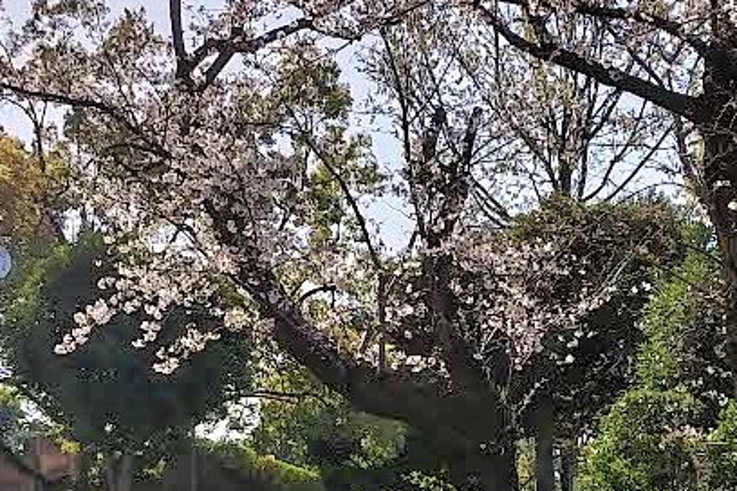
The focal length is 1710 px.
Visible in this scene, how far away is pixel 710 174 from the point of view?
12175 millimetres

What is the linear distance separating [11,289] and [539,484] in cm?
1801

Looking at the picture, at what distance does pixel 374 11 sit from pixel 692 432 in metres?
6.11

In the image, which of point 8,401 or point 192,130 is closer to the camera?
point 192,130

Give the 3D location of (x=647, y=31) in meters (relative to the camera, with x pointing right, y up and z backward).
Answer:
(1.93, 1.48, -11.87)

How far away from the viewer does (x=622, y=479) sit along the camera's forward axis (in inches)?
665

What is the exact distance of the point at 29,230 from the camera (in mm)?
38535

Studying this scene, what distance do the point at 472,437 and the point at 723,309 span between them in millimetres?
4645

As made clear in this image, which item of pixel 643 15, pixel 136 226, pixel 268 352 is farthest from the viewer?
pixel 268 352

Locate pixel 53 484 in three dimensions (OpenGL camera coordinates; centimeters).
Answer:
(-817, -621, -4438)

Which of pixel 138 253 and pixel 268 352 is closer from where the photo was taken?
pixel 138 253

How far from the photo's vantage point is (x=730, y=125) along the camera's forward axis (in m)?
11.8

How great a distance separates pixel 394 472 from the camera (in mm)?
32162

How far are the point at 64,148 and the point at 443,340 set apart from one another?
1284cm

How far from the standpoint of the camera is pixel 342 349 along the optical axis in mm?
17216

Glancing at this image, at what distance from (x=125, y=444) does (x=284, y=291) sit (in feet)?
47.2

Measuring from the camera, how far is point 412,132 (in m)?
17.5

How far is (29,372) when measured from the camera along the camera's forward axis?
30.7 metres

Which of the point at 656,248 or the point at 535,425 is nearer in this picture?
the point at 656,248

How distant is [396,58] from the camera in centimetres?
1721

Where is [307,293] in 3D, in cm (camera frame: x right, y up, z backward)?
(-63, -50, -1778)

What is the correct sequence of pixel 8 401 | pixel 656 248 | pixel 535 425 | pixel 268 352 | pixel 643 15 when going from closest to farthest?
pixel 643 15 → pixel 656 248 → pixel 535 425 → pixel 268 352 → pixel 8 401

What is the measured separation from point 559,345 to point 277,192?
18.2 ft
